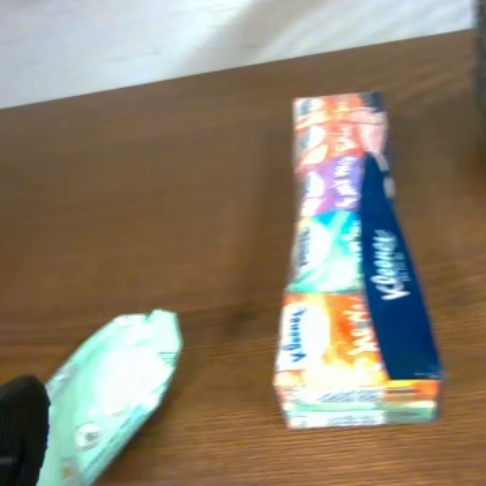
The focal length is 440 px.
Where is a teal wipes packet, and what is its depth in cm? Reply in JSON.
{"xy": [107, 386], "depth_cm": 22.6}
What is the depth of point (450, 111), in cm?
43.0
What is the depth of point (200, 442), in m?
0.234
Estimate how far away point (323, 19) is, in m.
0.550
